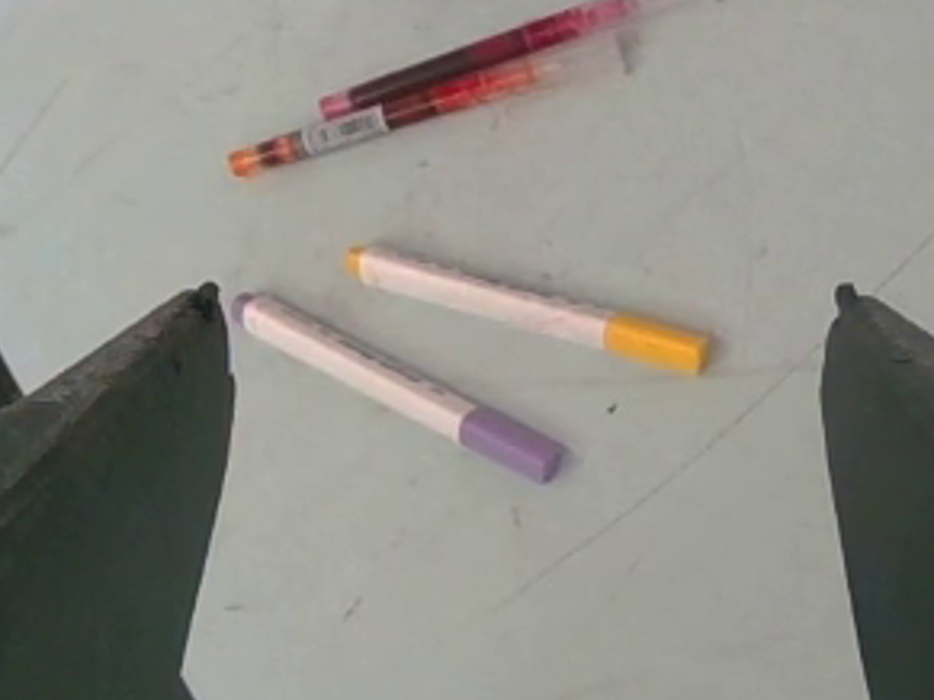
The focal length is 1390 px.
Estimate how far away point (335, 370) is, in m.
0.447
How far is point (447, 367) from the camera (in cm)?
44.7
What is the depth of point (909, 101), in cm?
44.0
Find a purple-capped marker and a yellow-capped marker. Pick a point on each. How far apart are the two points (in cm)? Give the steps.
Purple-capped marker: at (483, 428), depth ≈ 42.6 cm
Yellow-capped marker: at (633, 338), depth ≈ 42.5 cm
Difference in the image plane ≈ 5.4 cm
Depth difference = 42.6 - 42.5 = 0.1 cm
Straight-line distance = sqrt(difference in the image plane^2 + depth difference^2) = sqrt(5.4^2 + 0.1^2) = 5.4 cm
